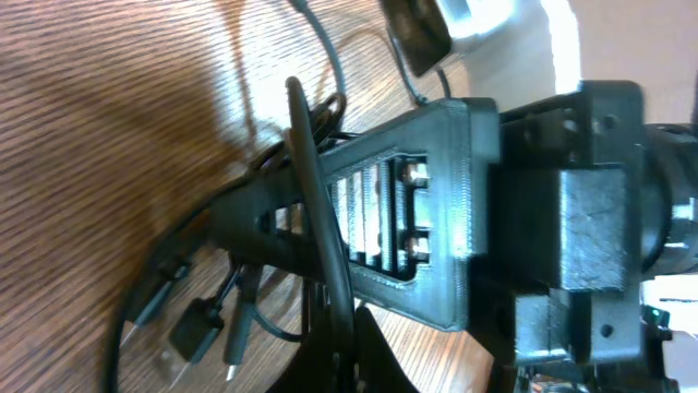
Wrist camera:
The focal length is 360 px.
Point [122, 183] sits 4.8 in from the camera.
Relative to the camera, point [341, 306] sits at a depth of 3.0 in.
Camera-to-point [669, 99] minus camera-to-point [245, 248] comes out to 22.1 in.
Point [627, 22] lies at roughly 25.4 in from the camera.
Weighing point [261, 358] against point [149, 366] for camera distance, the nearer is point [149, 366].
